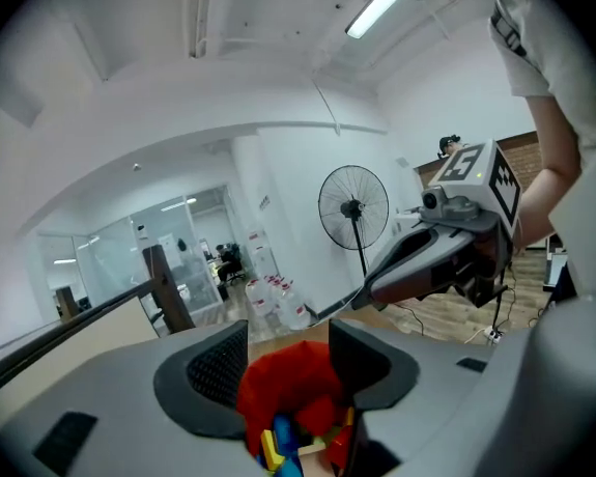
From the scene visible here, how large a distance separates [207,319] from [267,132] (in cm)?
296.6

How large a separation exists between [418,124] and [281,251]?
9.638 feet

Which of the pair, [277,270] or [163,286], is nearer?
[163,286]

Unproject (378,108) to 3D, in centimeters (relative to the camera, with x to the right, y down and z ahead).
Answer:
(148.0, -236.7, 221.3)

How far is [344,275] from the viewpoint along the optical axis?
1.743 m

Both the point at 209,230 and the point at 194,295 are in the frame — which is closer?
the point at 194,295

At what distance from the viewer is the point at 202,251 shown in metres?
2.830

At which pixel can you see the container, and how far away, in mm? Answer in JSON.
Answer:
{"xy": [268, 388], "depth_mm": 136}

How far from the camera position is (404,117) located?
6.488 feet

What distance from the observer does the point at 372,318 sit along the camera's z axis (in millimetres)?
415

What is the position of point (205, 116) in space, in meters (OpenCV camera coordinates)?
(-0.854, -1.163, 1.129)

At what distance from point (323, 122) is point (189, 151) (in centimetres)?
271.5

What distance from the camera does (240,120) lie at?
1.265 m

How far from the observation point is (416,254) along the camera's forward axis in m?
0.123

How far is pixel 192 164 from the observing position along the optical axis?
8.598 feet

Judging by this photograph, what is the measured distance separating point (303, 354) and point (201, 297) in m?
3.470

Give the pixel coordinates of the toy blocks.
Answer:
(292, 461)

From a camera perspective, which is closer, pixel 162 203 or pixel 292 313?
pixel 292 313

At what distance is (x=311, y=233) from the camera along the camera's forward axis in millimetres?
1575
